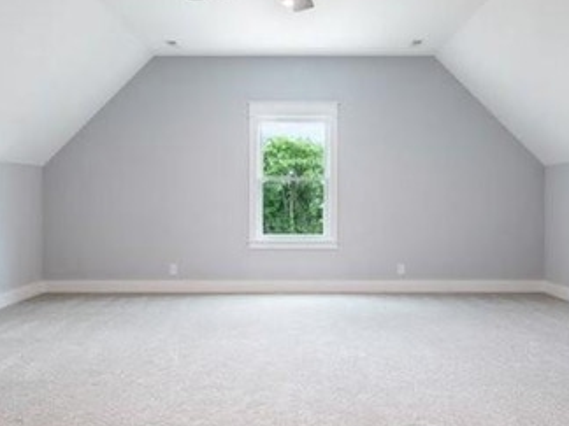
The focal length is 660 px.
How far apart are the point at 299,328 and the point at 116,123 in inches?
145

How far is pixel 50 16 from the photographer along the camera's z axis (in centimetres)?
521

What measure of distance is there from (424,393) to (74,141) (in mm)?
5597

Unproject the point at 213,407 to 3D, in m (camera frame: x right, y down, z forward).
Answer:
(-0.37, 1.02, 3.42)

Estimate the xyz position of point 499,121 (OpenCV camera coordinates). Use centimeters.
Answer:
(254, -108, 785)

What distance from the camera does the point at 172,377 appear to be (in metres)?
4.02

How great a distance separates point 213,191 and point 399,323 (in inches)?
118

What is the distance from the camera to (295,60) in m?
7.88

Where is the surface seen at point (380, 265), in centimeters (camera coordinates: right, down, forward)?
(114, 63, 786)

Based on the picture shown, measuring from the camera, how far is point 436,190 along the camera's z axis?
786 centimetres

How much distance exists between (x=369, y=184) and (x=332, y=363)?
12.5 feet

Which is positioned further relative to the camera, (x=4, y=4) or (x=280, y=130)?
(x=280, y=130)

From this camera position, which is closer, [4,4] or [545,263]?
[4,4]

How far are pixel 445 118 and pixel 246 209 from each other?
2.60 metres

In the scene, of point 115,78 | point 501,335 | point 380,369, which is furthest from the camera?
point 115,78

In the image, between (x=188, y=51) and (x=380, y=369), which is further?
(x=188, y=51)

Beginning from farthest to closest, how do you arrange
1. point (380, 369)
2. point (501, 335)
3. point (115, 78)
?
1. point (115, 78)
2. point (501, 335)
3. point (380, 369)

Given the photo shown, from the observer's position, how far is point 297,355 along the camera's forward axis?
15.2 ft

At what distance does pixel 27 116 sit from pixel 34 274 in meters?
2.10

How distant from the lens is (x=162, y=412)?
131 inches

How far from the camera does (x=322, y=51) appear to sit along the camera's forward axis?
25.0 ft

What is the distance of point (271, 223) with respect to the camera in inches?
315

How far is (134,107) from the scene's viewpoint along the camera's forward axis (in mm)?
7843
